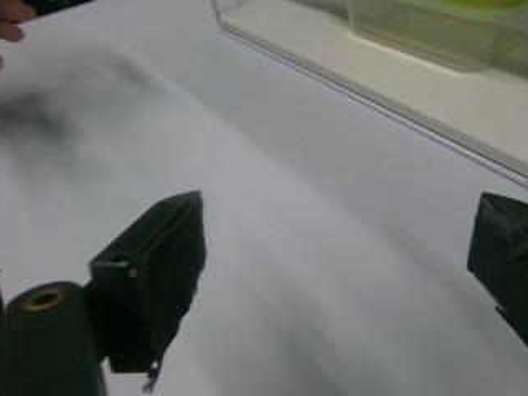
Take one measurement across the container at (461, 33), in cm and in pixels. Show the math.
Actual size ~ 12.1 cm
Opposite edges: (360, 35), (520, 35)
Size in the image = 520 - 360 = 160 px
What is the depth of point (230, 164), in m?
0.240
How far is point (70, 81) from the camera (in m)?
0.339
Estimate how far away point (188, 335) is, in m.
0.165
